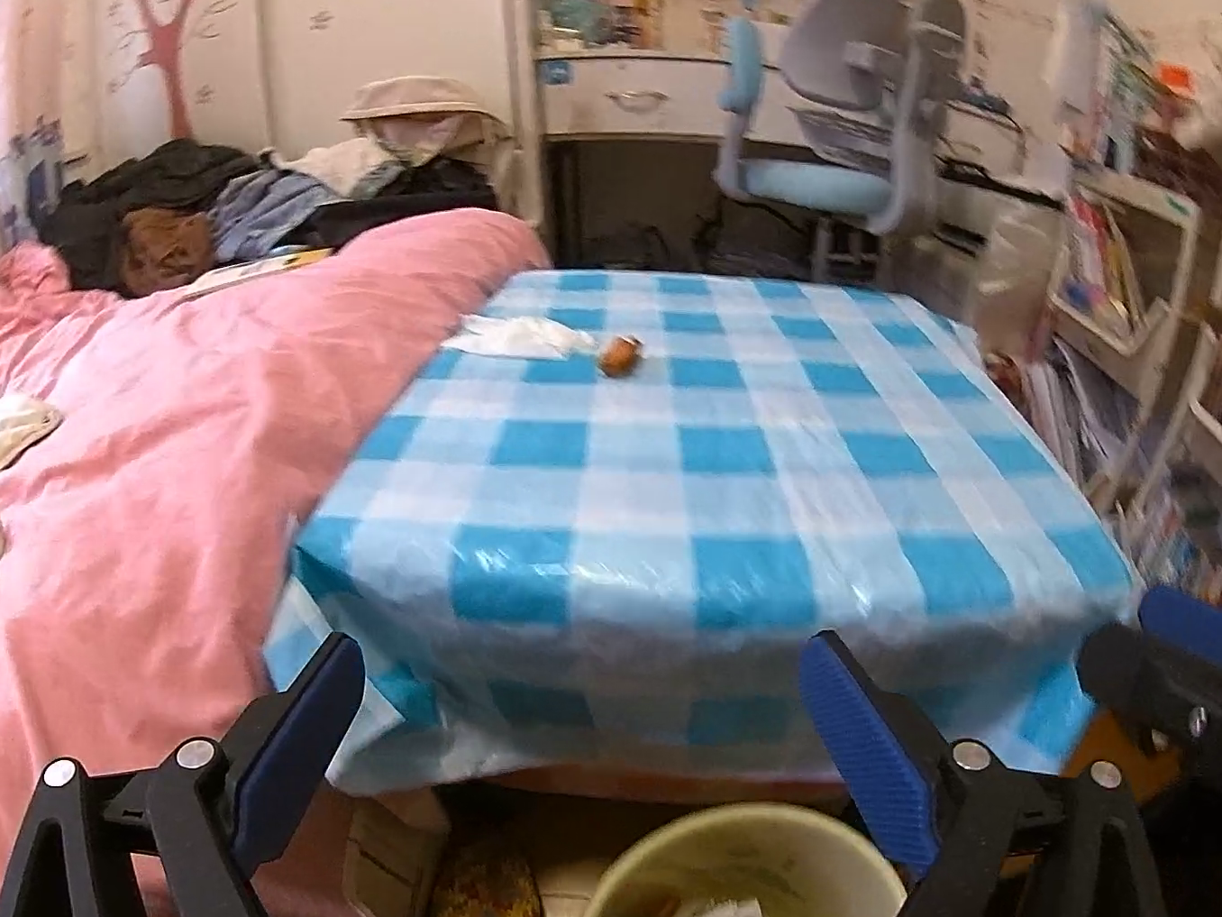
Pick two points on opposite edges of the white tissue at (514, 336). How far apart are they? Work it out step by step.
Physical span ≈ 12.4 cm
Endpoints: (458, 334), (595, 340)
Span in pixels = √((595 − 458)² + (340 − 334)²) = 137 px
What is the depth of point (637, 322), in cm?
50.6
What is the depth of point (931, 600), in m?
0.22
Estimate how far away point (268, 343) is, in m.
0.39
